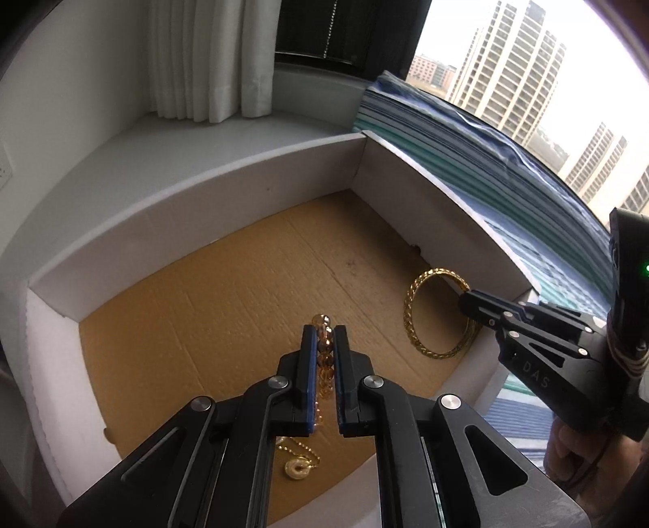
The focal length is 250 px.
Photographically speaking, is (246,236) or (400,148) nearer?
(246,236)

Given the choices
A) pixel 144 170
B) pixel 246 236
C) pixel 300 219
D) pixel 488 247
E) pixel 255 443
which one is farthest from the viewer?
pixel 144 170

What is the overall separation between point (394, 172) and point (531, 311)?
0.237 m

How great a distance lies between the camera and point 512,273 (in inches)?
8.72

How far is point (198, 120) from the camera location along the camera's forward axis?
0.463 meters

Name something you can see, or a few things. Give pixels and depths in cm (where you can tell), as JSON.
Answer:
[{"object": "pearl bead necklace", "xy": [323, 358]}, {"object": "white cardboard box", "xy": [202, 211], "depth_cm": 24.0}, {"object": "bangle", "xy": [417, 317]}, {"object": "gold pendant", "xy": [298, 466], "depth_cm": 16.8}]

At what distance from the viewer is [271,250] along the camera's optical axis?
0.294 m

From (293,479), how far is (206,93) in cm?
66.2

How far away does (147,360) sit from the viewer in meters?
0.196

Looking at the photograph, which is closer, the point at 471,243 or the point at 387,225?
the point at 471,243

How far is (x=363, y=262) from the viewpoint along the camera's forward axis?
1.001ft

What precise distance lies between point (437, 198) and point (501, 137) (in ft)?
1.203

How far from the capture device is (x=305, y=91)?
0.471 metres

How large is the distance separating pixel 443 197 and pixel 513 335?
20.3 centimetres

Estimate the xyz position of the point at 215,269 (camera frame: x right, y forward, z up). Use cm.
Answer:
(-12.0, 26.8, -0.1)

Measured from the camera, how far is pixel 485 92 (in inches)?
16.78

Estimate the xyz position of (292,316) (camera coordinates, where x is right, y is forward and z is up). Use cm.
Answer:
(-3.0, 25.3, -4.9)

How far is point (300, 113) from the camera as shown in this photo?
1.716 ft
